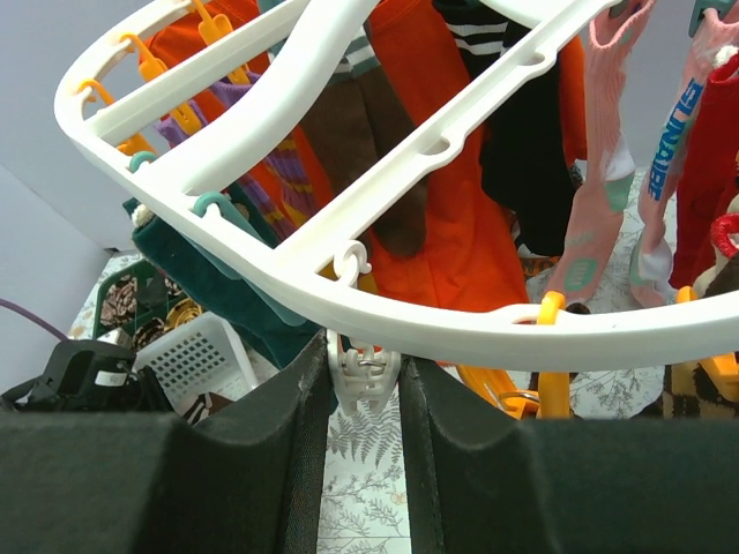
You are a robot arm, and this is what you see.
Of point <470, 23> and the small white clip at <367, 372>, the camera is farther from point <470, 23>.
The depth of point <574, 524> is 3.0 cm.
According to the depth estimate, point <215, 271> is 29.3 cm from the camera.
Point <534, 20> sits 20.4 cm from the camera.
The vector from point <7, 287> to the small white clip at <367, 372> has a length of 96.9 cm.
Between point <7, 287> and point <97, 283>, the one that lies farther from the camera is point <97, 283>.
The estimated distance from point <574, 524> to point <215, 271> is 28.8 cm.
